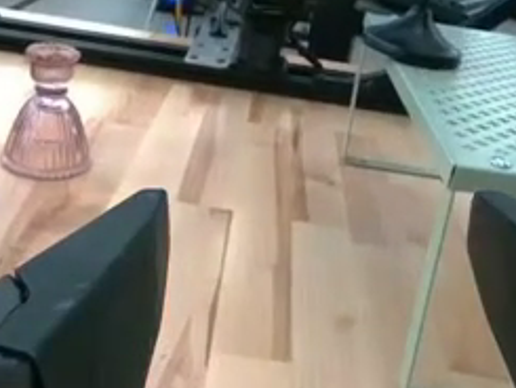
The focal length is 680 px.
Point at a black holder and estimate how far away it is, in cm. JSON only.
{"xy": [407, 39], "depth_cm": 47.1}
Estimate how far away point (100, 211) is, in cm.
47.0
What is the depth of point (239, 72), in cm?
74.2
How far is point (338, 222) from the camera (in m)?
0.51
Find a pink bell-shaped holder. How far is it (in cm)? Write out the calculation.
Position in the image: (47, 152)
Opposite edges: (45, 43), (45, 178)
Span in pixels = 178 - 43 = 135 px
Real span ≈ 9.9 cm
Depth = focal length * real span / span in pixels = 680 * 9.9 / 135 = 49.9 cm
